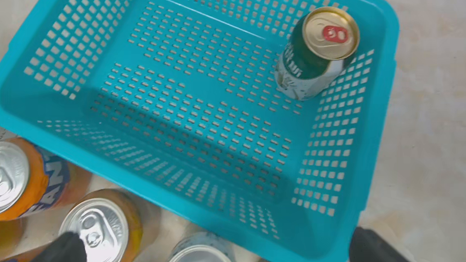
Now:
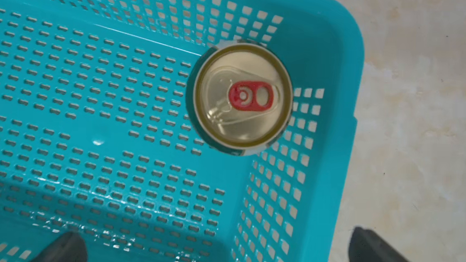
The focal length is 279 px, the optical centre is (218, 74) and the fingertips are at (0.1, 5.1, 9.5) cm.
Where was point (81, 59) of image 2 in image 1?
[198, 39]
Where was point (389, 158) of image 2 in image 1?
[416, 136]
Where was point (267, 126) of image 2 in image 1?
[343, 52]
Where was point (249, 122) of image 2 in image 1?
[332, 48]
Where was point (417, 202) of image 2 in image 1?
[440, 173]
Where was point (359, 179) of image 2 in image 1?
[394, 149]
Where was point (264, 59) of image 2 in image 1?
[340, 16]
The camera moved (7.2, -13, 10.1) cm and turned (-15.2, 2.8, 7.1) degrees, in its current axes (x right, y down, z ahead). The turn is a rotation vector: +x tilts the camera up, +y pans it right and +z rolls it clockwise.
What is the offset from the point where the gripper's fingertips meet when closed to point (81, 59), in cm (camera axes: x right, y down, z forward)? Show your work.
Same point in image 1: (198, 39)
Lens distortion: small
Without the rotation = (198, 39) rotated by (15.2, -2.8, -7.1) degrees = (173, -37)
Parallax in y = -37 - 59 = -96 px
Pixels from centre = -37 - 74 = -111 px
Depth = (focal length · move down - pixels from centre · move ahead) / parallax = (279 · (-13) - (-111) · 10.1) / (-96) = (-3627 - (-1121.1)) / (-96) = -2505.9 / (-96) = 26.1 cm
Right of the camera = (x - centre x) · depth / focal length = (81 - 218) · 26.1 / 279 = -12.8 cm
Down from the camera = (y - centre y) · depth / focal length = (59 - 74) · 26.1 / 279 = -1.4 cm
From the fingertips = (right, down, depth) - fingertips = (-12.8, -1.4, 26.1) - (0.1, 5.1, 9.5) = (-12.9, -6.5, 16.6) cm
Between the fingers? no
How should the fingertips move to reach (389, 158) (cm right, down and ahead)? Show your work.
Same point in image 1: (416, 136)
Lens distortion: small
Without the rotation = (416, 136) rotated by (15.2, -2.8, -7.1) degrees = (395, 37)
Parallax in y = 37 - 158 = -121 px
Pixels from centre = 37 - 74 = -37 px
Depth = (focal length · move down - pixels from centre · move ahead) / parallax = (279 · (-13) - (-37) · 10.1) / (-121) = (-3627 - (-373.7)) / (-121) = -3253.3 / (-121) = 26.9 cm
Right of the camera ≈ 16.5 cm
Down from the camera ≈ 7.5 cm
From the fingertips = (right, down, depth) - fingertips = (16.5, 7.5, 26.9) - (0.1, 5.1, 9.5) = (16.4, 2.4, 17.4) cm
Between the fingers? no
